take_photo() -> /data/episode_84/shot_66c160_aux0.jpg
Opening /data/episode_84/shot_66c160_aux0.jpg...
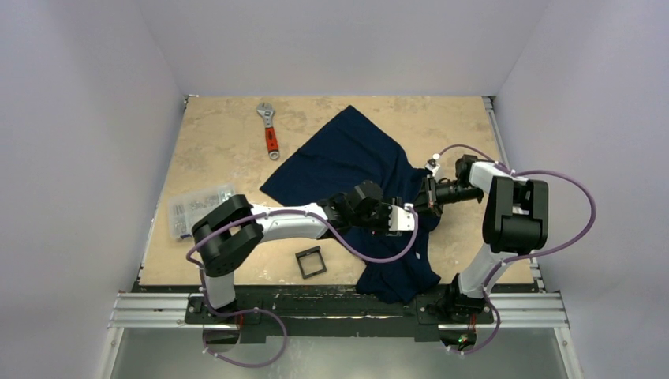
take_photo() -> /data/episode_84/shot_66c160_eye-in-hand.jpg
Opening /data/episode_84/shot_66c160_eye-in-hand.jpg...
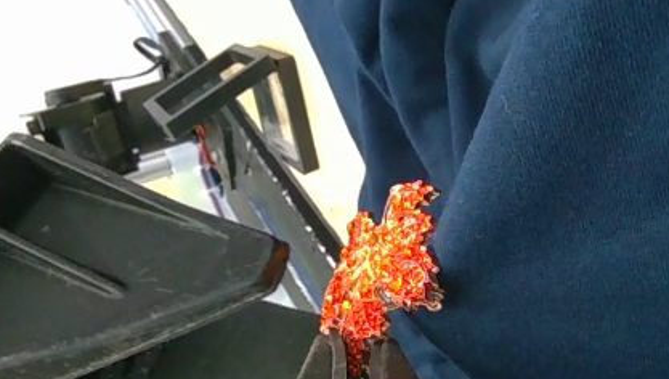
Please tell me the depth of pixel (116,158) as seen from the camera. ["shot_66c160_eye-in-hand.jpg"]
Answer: 0.616 m.
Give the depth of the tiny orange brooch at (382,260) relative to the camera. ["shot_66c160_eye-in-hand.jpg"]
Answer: 0.151 m.
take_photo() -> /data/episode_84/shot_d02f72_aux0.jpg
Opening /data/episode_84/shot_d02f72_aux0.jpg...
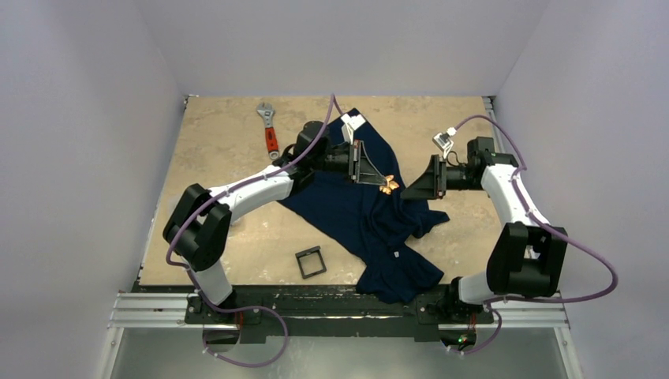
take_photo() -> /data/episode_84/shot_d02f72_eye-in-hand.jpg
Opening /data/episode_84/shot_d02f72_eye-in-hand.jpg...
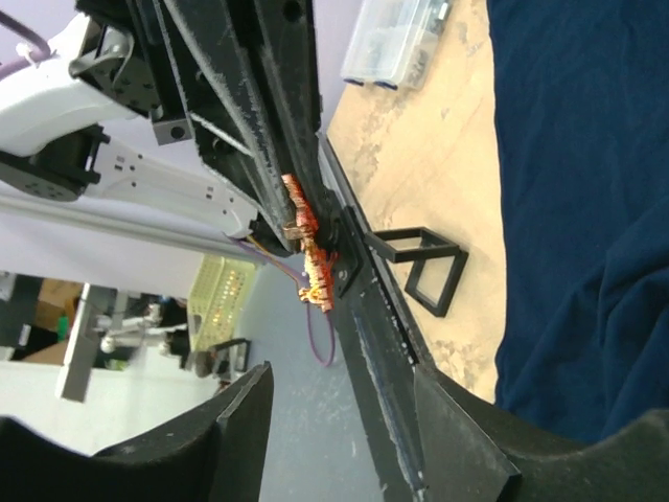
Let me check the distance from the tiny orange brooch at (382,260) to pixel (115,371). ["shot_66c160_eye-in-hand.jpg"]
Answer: 0.102 m.
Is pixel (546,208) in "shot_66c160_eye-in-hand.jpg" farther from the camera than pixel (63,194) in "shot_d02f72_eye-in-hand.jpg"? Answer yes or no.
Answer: No.
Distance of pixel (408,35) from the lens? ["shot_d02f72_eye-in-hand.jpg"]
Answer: 0.546 m.
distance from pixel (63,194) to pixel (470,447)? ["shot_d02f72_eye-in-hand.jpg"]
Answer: 0.518 m.
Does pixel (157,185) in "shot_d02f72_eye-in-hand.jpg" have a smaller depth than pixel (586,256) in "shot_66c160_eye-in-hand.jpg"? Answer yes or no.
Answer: No.
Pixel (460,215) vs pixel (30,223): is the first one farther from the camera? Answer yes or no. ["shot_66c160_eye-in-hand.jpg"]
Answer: No.
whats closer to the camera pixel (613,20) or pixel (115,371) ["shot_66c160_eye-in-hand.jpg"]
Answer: Pixel (613,20).
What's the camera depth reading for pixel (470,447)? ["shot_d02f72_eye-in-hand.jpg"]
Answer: 0.080 m.
